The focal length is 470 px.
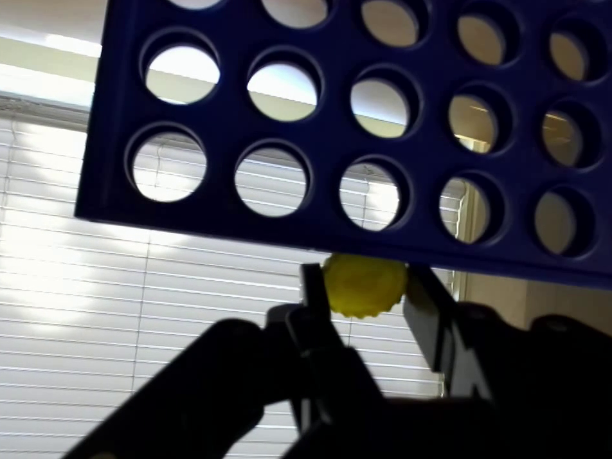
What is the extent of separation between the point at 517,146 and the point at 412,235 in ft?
0.17

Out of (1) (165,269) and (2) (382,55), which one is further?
(1) (165,269)

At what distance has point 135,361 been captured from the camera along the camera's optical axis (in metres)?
0.67

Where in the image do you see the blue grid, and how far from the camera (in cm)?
(328, 143), 15.7 cm

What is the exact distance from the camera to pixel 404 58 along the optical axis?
0.16 meters

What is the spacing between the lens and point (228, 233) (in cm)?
15.1

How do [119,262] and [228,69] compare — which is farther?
[119,262]

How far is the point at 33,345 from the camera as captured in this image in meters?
0.63

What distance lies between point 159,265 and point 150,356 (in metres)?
0.13

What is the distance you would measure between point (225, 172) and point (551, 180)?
11.6 cm

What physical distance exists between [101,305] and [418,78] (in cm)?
61.5

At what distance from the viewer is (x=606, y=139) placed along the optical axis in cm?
17.8

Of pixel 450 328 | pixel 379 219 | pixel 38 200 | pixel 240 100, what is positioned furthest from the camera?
pixel 379 219

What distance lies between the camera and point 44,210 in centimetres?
64.5

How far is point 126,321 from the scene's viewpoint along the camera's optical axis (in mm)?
667

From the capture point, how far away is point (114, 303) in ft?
2.18

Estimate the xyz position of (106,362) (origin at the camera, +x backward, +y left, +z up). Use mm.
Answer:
(-654, 283, -189)

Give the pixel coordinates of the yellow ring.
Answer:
(364,287)

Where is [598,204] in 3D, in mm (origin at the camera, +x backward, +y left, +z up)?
(-177, -106, 9)
